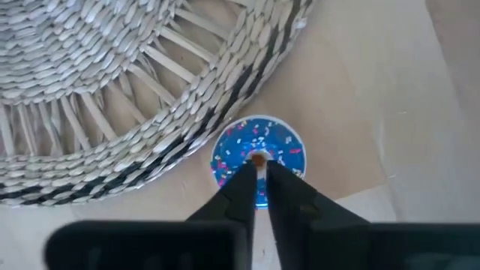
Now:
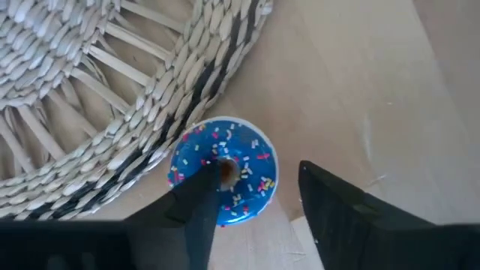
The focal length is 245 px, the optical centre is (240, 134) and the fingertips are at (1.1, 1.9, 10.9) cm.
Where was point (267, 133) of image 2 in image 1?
[297, 130]
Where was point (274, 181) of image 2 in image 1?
[302, 172]
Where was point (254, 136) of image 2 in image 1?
[288, 134]
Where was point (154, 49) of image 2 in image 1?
[201, 52]
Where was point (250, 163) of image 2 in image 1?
[283, 156]
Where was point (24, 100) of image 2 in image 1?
[87, 88]
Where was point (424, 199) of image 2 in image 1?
[428, 199]
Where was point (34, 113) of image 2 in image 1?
[94, 100]
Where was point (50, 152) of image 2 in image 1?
[104, 134]
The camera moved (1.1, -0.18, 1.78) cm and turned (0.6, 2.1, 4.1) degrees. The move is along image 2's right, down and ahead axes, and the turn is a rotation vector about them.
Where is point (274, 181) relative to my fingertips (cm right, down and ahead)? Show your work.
Match in image 1: (302, 172)
Lens distortion: small, but the point shifts too little to triangulate reliably
Depth ≈ 9.7 cm
Right of the camera = (x - centre x) · depth / focal length = (274 - 240) · 9.7 / 245 = 1.3 cm
Down from the camera = (y - centre y) · depth / focal length = (181 - 134) · 9.7 / 245 = 1.9 cm
From the fingertips = (right, down, depth) - fingertips = (1.3, 1.9, 9.7) - (1.1, 1.9, 10.9) = (0.2, 0.0, -1.2) cm
Would the fingertips close on that exact spot? yes
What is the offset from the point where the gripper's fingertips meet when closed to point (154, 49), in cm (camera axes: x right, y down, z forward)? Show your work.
Match in image 1: (201, 52)
Lens distortion: small
Corrected for the turn = (201, 52) rotated by (-0.6, -2.1, -4.1) degrees = (186, 58)
Shift in x = 186 - 154 = 32 px
Pixels from centre = 186 - 240 = -54 px
Depth = (focal length · move right - pixels from centre · move ahead) / shift = (245 · 1.1 - (-54) · 1.78) / 32 = (269.5 - (-96.12)) / 32 = 365.62 / 32 = 11.4 cm
Right of the camera = (x - centre x) · depth / focal length = (154 - 240) · 11.4 / 245 = -4.0 cm
Down from the camera = (y - centre y) · depth / focal length = (49 - 134) · 11.4 / 245 = -4.0 cm
From the fingertips = (right, down, depth) - fingertips = (-4.0, -4.0, 11.4) - (1.1, 1.9, 10.9) = (-5.1, -5.9, 0.5) cm
Would the fingertips close on that exact spot? no
